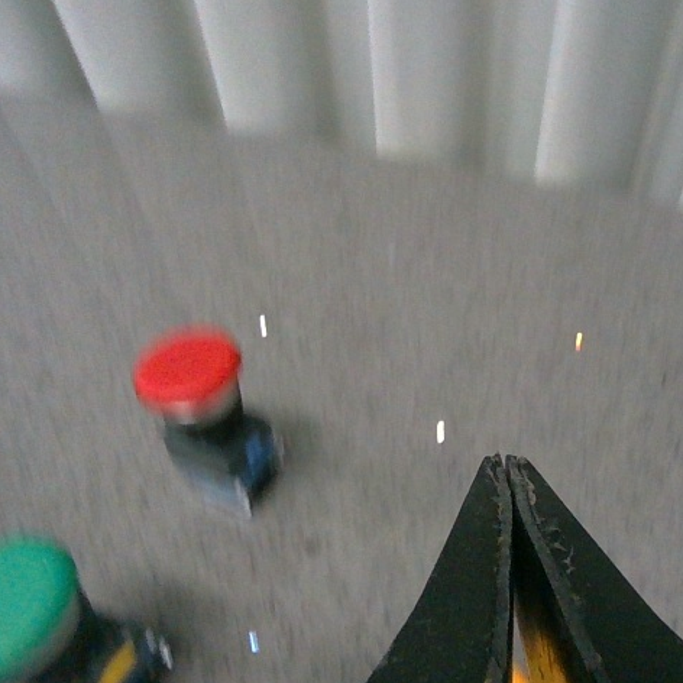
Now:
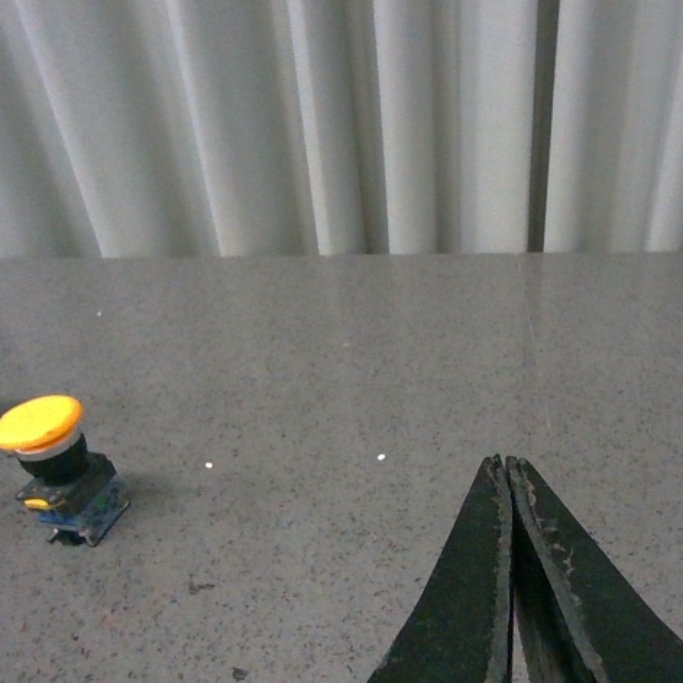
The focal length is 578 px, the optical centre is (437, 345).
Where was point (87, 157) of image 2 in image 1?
[393, 29]
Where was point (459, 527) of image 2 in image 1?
on the gripper
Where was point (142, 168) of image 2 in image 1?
[457, 51]
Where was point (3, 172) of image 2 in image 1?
[280, 39]
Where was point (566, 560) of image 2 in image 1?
on the gripper
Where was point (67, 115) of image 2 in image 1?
out of view
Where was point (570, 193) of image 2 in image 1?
out of view
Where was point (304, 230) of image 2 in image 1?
[658, 171]
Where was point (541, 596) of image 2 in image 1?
on the gripper
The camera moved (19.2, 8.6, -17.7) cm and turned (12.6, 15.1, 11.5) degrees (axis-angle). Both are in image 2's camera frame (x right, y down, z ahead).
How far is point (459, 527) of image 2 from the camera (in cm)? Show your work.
In image 1: it moves with the camera, so can't triangulate
Depth ~ 7.8 cm
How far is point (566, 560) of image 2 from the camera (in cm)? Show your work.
In image 1: it moves with the camera, so can't triangulate
Depth ~ 7.1 cm
